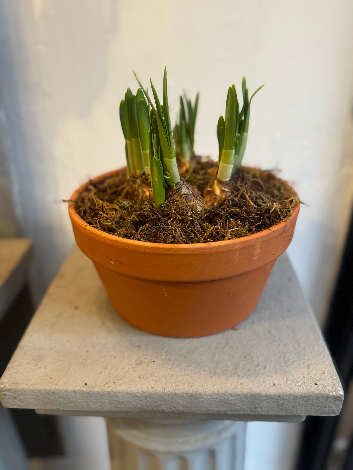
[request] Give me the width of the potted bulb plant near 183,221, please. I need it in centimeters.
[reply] 21.2
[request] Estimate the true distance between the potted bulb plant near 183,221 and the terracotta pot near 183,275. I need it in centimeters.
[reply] 5.3
